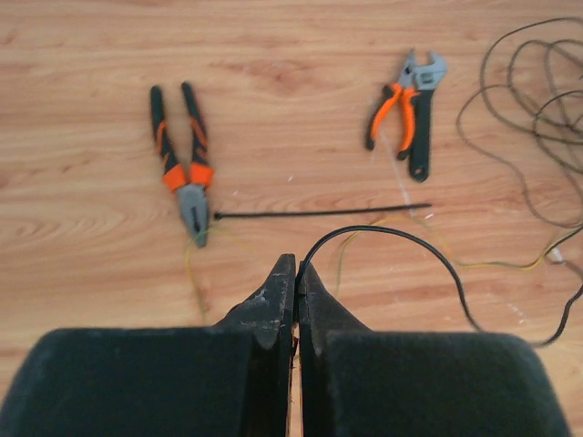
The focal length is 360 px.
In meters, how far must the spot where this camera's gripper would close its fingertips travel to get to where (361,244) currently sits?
0.252

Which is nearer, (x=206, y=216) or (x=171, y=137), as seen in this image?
(x=206, y=216)

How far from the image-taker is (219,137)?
418 millimetres

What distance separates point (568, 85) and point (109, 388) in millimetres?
641

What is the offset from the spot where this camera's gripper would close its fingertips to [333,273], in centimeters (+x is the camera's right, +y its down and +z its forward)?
(4.0, 3.7, 22.9)

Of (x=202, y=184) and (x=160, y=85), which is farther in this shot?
(x=160, y=85)

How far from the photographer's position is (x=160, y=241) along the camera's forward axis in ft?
1.224

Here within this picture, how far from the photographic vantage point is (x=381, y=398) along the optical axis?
3.0 cm

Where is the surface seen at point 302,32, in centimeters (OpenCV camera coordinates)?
(0.8, -25.6, 47.8)

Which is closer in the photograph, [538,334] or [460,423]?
[460,423]

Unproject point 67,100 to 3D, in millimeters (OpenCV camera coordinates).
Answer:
(-270, -143, 415)

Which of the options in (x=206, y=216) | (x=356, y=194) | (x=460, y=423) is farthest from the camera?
(x=356, y=194)

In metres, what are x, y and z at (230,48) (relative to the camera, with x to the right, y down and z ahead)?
(-0.087, -0.225, 0.459)

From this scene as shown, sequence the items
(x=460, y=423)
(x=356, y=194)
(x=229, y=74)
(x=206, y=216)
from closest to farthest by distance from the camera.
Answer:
(x=460, y=423), (x=206, y=216), (x=356, y=194), (x=229, y=74)

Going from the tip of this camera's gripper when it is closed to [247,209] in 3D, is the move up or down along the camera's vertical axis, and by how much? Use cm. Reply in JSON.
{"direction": "up", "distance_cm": 3.2}

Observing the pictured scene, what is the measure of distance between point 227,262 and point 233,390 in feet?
1.137

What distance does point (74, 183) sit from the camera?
38.4 cm

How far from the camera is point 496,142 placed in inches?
17.72

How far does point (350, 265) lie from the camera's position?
0.383 metres

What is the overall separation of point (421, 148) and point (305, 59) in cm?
19.0

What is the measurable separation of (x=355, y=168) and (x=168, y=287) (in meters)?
0.245

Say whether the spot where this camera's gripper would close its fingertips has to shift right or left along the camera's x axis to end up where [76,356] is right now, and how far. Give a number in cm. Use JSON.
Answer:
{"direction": "left", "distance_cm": 2.0}

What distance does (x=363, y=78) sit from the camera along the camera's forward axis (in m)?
0.462

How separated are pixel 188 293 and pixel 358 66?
35.5 cm

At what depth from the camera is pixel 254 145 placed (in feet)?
1.372

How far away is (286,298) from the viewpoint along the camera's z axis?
0.099 meters

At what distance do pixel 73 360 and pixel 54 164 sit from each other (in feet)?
1.449
